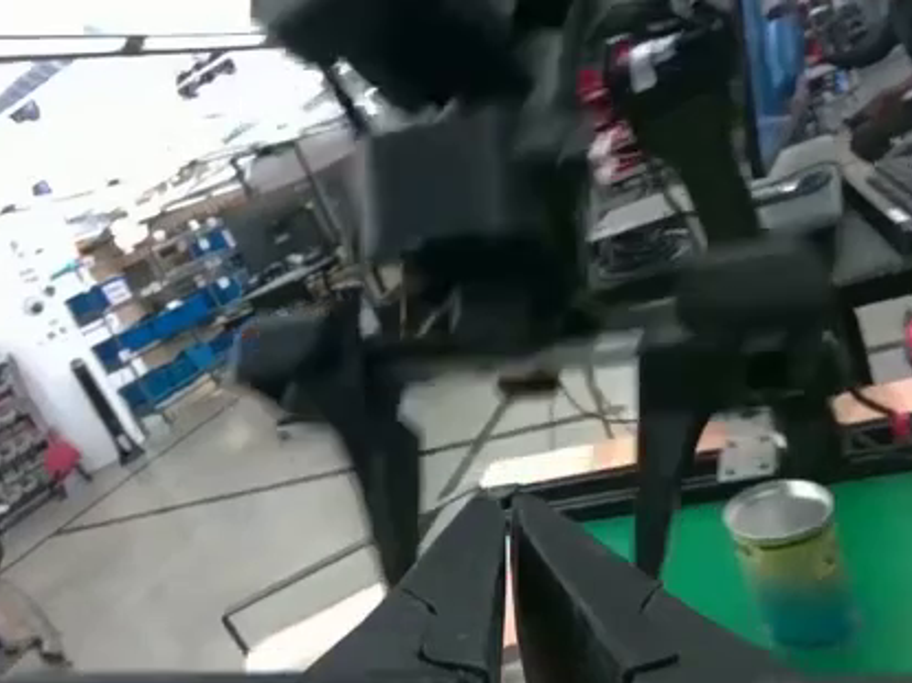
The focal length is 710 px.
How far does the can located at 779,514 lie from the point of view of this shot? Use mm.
About 485 millimetres.
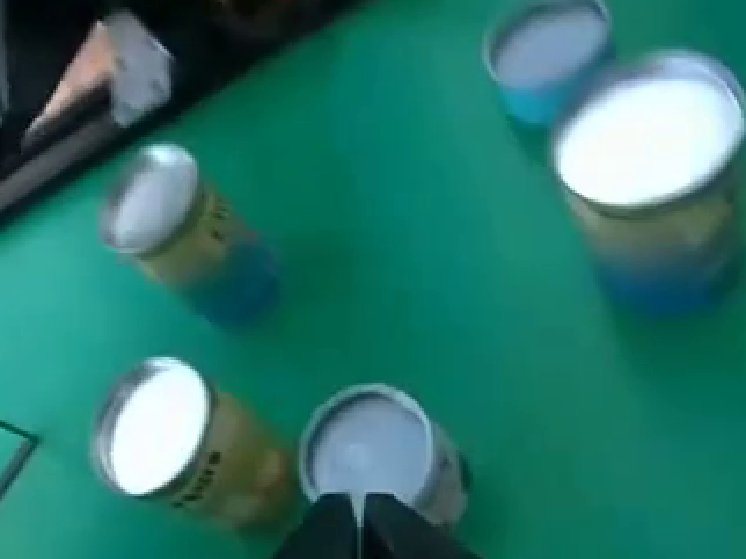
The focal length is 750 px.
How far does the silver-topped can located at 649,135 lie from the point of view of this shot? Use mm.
About 282 millimetres.
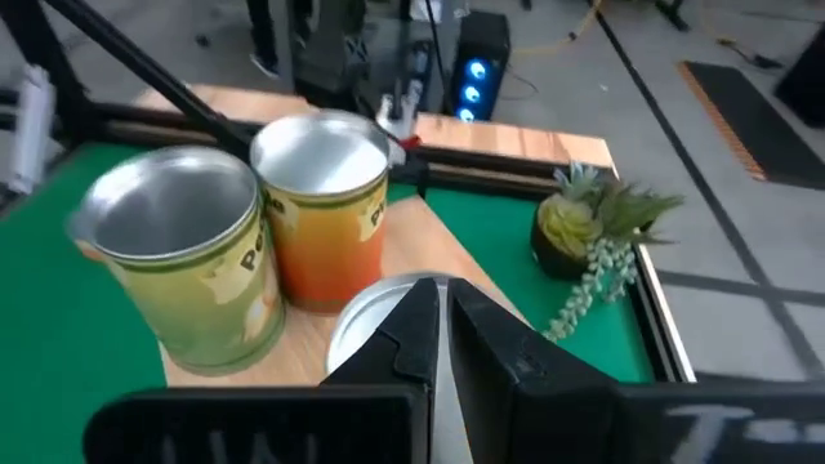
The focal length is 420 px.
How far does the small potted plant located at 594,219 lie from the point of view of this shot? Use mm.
About 442 millimetres.
